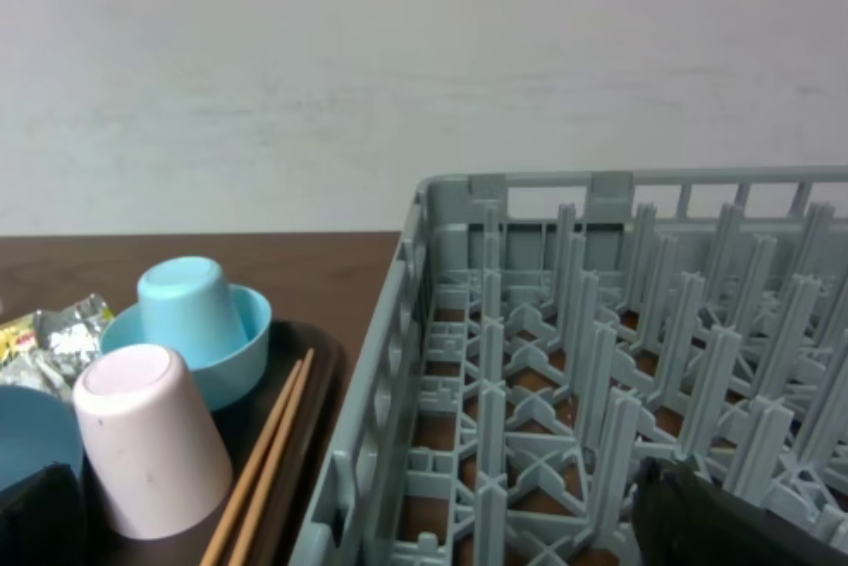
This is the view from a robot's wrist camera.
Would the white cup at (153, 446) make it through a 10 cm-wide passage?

Yes

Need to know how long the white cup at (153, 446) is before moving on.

Approx. 9.9 cm

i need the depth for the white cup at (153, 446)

Approx. 26.9 cm

